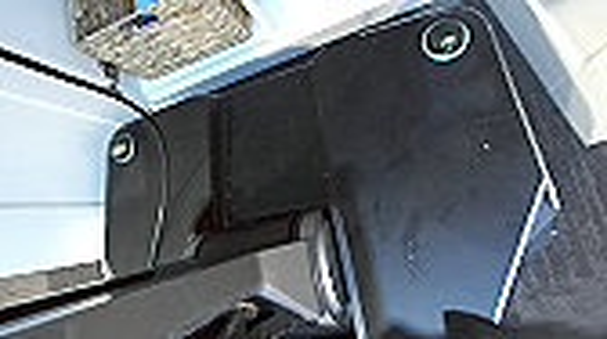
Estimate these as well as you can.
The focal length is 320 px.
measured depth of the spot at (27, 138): 55 cm
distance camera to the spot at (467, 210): 36 cm
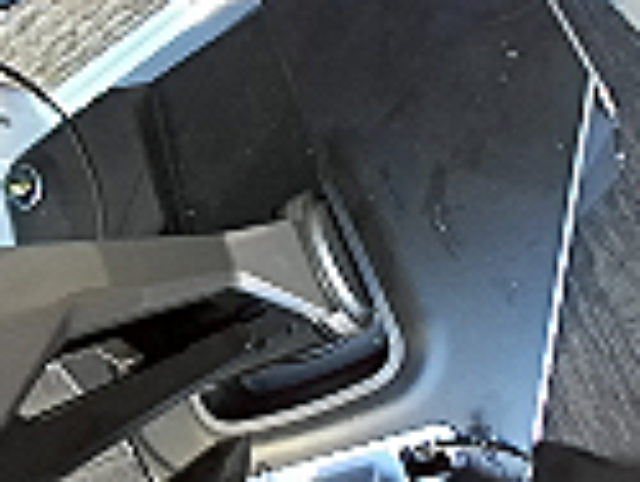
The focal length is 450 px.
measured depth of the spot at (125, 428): 17 cm
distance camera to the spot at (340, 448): 41 cm
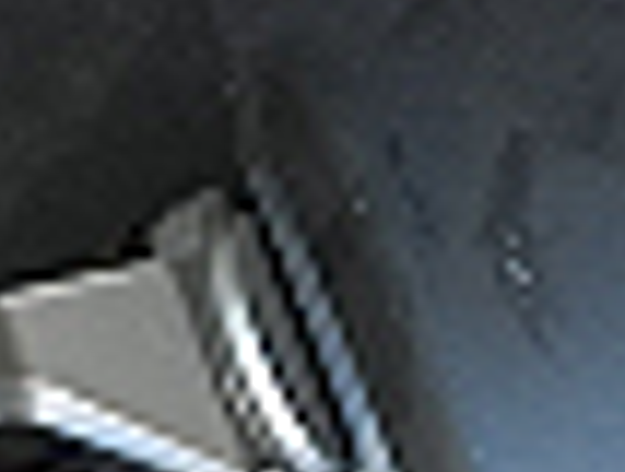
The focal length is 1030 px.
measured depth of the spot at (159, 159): 48 cm
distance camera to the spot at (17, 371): 26 cm
